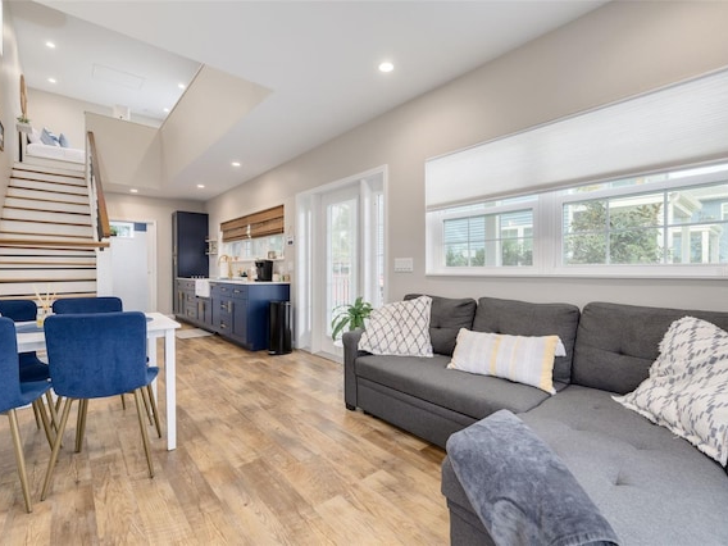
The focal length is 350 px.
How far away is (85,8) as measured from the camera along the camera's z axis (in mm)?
2021

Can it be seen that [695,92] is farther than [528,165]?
No

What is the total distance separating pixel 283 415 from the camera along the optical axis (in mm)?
2628

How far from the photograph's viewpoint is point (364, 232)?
12.7 feet

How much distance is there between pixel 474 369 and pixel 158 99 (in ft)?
27.1

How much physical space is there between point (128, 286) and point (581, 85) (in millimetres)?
7526

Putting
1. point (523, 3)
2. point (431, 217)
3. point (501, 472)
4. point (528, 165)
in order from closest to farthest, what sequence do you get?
point (501, 472) < point (523, 3) < point (528, 165) < point (431, 217)

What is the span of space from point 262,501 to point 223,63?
2.89 meters

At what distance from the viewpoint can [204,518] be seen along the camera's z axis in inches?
60.3

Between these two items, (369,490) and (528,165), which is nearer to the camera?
(369,490)

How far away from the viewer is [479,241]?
285 centimetres

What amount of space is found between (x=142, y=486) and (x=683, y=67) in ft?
11.5

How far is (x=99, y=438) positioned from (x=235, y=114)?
10.1 feet

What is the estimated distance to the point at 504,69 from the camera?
8.45ft

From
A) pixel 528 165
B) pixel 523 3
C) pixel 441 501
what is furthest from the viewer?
pixel 528 165

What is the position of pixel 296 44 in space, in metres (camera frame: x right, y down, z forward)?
(-0.46, -1.55, 2.38)

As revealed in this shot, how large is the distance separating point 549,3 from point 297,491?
3.01m

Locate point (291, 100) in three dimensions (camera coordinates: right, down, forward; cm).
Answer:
(-66, -156, 316)

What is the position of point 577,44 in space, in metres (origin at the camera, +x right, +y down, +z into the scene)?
(1.31, -1.41, 2.22)

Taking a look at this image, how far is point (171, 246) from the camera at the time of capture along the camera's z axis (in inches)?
284

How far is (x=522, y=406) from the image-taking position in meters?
1.75

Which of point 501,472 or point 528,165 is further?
point 528,165

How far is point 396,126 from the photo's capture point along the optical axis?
3.34 metres
